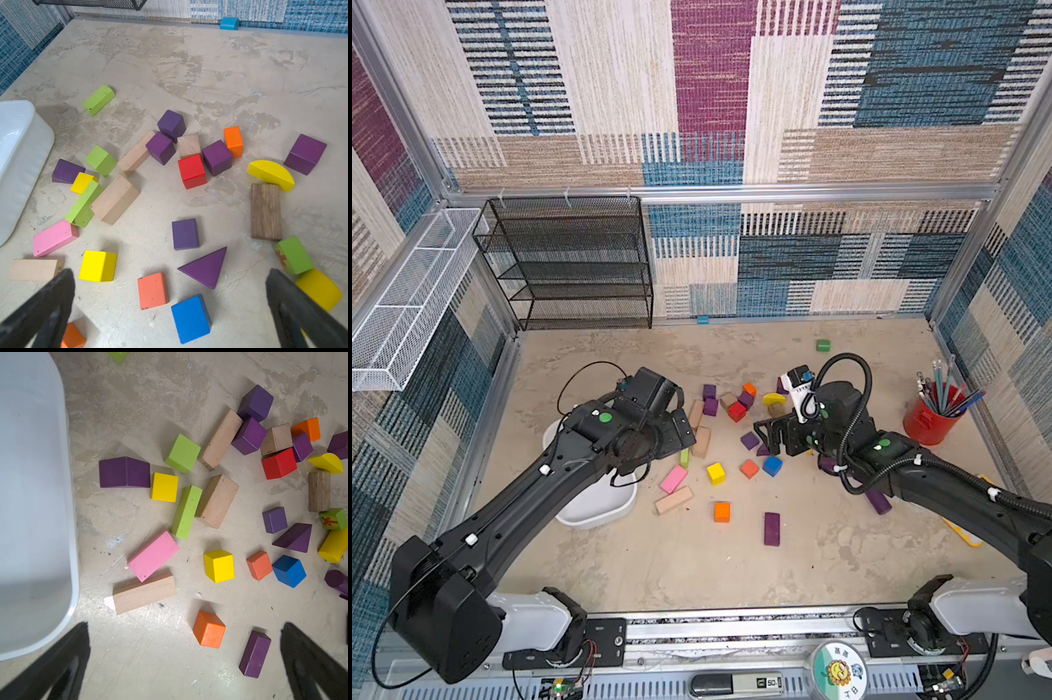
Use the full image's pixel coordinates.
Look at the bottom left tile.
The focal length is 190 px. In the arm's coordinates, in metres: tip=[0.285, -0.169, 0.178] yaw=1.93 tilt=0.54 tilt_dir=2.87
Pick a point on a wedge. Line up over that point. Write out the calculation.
Wedge: at (124, 472)
Where the gripper would land: (145, 561)
Offset right in the image ≈ -0.023 m
Offset up in the image ≈ 0.094 m
Image right, in the arm's axes = (cos(yaw), sin(yaw)) = (cos(1.93), sin(1.93)) = (-0.352, 0.936)
Image up, in the arm's axes = (-sin(yaw), cos(yaw)) = (-0.936, -0.352)
Move = offset right × image right + offset up × image up = -0.023 × (-0.352, 0.936) + 0.094 × (-0.936, -0.352) = (-0.080, -0.055) m
Goal = tip + move = (0.285, -0.169) + (-0.080, -0.055) = (0.205, -0.224) m
Distance to move = √((-0.080)² + (-0.055)²) = 0.097 m
Lined up to begin with (within 0.02 m)? 0.097 ≥ 0.02, so no
